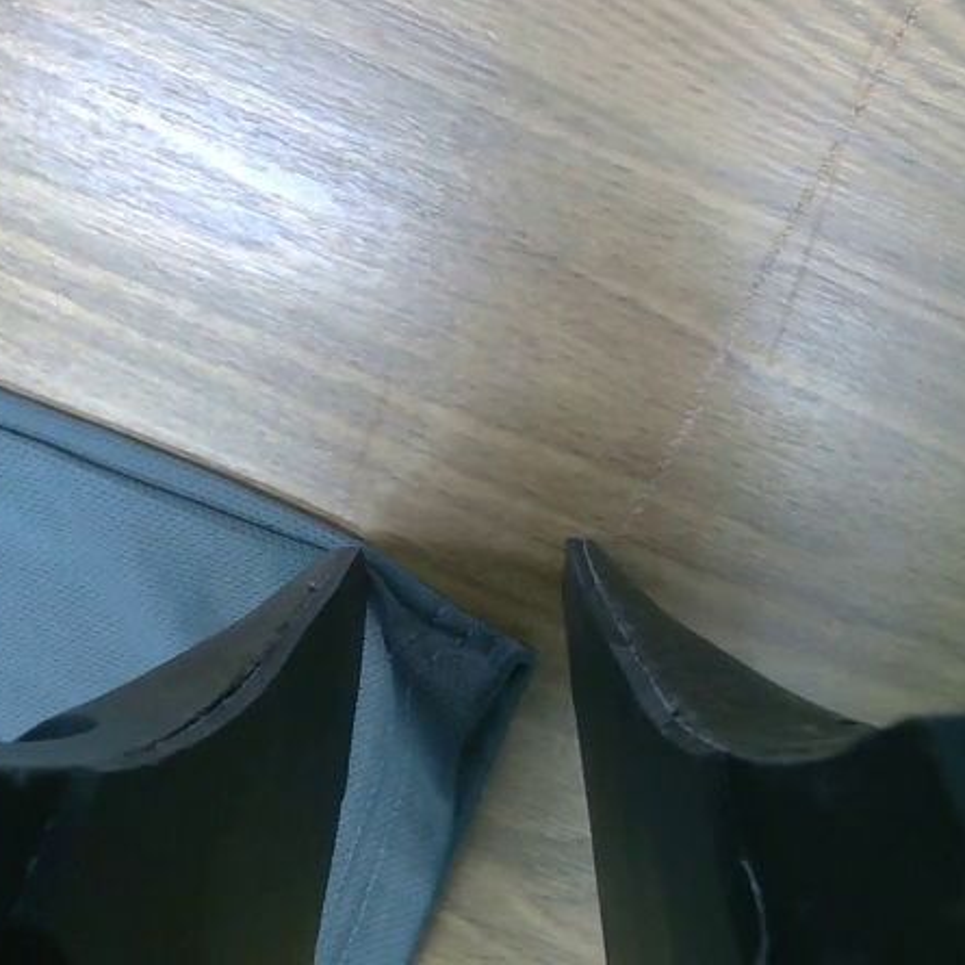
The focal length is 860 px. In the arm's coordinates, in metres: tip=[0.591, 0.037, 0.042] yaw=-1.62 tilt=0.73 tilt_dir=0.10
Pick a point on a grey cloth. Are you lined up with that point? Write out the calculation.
Grey cloth: pixel (3, 558)
Going straight down, the gripper lands at: (466, 554)
Offset right in the picture: about -0.092 m
Offset up in the picture: about -0.004 m
Picture right, in the arm's axes = (cos(yaw), sin(yaw)) = (cos(-1.62), sin(-1.62)) = (-0.049, -0.999)
Picture up, in the arm's axes = (-sin(yaw), cos(yaw)) = (0.999, -0.049)
Move = offset right * picture right + offset up * picture up = -0.092 * (-0.049, -0.999) + (-0.004) * (0.999, -0.049) = (0.001, 0.092) m
New position = tip + move = (0.591, 0.037) + (0.001, 0.092) = (0.592, 0.129) m
Length of the move = sqrt(0.001^2 + 0.092^2) = 0.092 m
Lined up (within 0.02 m)? 0.092 >= 0.02, so no
